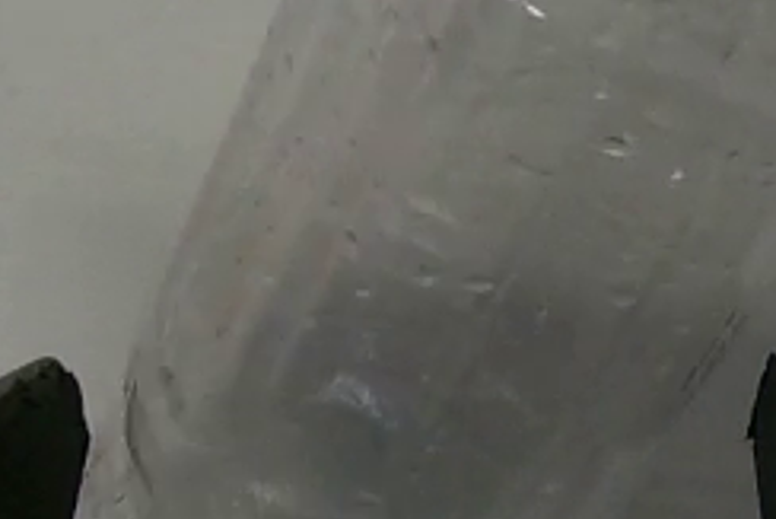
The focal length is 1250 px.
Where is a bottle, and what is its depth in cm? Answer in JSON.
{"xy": [602, 23], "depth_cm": 15.9}
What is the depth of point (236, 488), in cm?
19.1
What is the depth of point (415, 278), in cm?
17.4
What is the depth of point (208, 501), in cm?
19.4
